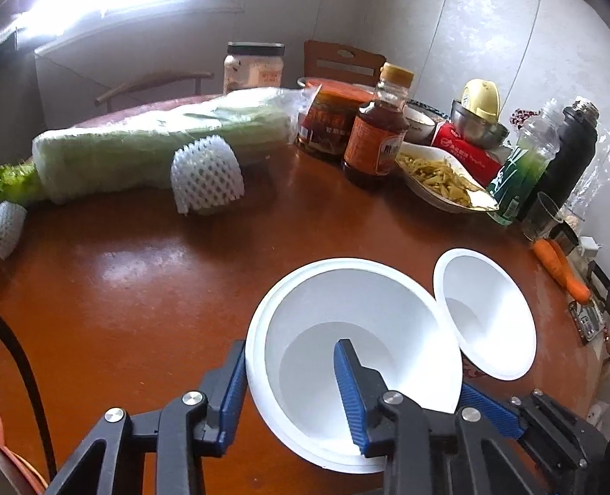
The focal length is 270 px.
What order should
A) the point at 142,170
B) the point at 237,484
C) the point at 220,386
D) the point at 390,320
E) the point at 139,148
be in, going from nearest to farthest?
1. the point at 220,386
2. the point at 237,484
3. the point at 390,320
4. the point at 139,148
5. the point at 142,170

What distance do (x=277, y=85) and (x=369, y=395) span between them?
0.453 metres

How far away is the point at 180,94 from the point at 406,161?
1.043 metres

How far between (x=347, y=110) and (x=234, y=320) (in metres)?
0.267

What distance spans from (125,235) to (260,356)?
0.600ft

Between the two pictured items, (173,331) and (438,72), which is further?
(438,72)

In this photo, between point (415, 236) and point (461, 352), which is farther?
point (415, 236)

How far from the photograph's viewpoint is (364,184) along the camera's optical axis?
12.32 inches

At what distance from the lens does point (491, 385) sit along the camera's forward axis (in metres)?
0.167

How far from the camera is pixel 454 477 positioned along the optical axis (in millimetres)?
46

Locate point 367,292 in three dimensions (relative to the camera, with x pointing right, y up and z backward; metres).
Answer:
(0.037, -0.026, -0.154)

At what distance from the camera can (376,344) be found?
15.7 cm

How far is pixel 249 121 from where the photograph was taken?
24.1cm

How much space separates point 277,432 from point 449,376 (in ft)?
0.290

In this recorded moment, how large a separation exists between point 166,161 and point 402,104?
0.252 m

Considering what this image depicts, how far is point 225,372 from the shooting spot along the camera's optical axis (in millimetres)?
88

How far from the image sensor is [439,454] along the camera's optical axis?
0.190 feet

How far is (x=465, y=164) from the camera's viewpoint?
1.291ft

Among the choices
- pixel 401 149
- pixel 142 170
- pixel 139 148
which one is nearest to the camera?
pixel 139 148

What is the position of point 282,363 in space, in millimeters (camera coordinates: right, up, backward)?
(-12, -64, -138)

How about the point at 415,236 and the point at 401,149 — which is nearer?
the point at 415,236

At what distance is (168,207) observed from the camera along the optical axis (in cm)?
23.5

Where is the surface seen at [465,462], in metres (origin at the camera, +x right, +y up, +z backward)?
(0.044, -0.055, -0.044)
